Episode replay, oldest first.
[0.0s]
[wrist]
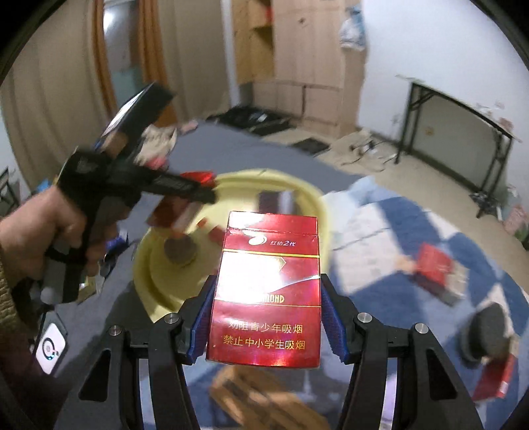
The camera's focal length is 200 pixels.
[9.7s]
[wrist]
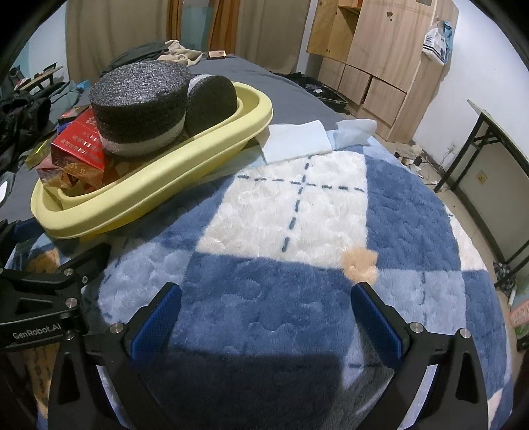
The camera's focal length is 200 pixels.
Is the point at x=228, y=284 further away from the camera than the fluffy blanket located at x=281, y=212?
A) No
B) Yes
A)
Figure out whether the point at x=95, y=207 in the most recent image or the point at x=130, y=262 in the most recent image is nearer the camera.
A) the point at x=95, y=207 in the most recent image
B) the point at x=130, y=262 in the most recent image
A)
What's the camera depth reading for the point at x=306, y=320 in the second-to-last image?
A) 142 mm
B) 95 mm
B)
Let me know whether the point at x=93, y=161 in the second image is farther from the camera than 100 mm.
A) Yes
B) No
A)
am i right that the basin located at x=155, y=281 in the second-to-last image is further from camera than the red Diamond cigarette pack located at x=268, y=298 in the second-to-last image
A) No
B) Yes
B)
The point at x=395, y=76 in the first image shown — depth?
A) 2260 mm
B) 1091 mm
B)
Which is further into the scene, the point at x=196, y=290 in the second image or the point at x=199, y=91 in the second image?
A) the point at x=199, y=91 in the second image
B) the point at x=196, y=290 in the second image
A)
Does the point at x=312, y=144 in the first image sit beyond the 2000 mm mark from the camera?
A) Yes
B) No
B)
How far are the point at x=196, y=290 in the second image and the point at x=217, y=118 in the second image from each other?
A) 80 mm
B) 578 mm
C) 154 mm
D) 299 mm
C)
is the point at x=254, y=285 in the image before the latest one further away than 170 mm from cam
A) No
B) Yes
A)
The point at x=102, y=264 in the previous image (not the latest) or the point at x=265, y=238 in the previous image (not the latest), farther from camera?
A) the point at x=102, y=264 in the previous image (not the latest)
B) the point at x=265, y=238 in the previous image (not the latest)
A)
